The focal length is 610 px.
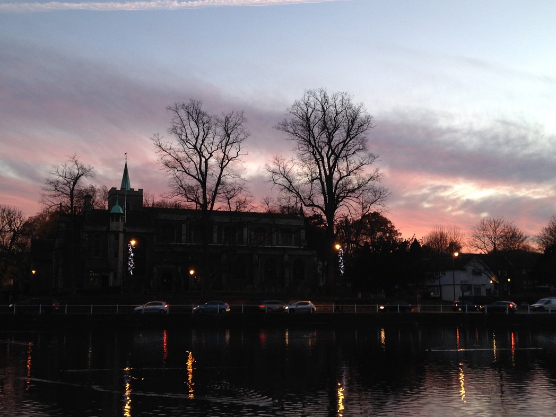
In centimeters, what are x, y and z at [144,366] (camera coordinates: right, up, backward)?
(-544, -644, -2461)

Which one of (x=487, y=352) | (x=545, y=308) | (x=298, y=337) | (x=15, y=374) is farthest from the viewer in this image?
(x=545, y=308)

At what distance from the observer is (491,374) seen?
2262 cm

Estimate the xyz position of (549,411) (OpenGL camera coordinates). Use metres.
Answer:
(7.03, -5.25, -15.66)

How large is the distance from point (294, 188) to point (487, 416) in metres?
51.8

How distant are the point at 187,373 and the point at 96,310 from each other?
35.8m

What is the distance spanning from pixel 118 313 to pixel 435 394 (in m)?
39.3

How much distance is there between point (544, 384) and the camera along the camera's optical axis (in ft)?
66.1

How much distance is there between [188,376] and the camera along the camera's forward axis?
71.9 feet

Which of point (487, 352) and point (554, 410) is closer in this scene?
point (554, 410)

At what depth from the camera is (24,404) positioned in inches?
653

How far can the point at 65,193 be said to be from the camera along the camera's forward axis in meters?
68.2

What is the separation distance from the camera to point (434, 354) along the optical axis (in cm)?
2988

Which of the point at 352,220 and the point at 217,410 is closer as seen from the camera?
the point at 217,410

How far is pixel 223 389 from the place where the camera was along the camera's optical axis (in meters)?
19.0

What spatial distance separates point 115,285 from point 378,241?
111 ft

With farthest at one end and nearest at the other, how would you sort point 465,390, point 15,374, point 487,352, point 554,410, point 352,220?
point 352,220
point 487,352
point 15,374
point 465,390
point 554,410

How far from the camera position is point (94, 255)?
77.9 metres

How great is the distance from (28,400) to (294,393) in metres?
7.63

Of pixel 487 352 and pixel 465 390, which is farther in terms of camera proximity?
pixel 487 352

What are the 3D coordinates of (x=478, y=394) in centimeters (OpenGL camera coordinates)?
(600, -558, -1815)

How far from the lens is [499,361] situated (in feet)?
88.4

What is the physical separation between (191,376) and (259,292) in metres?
53.1
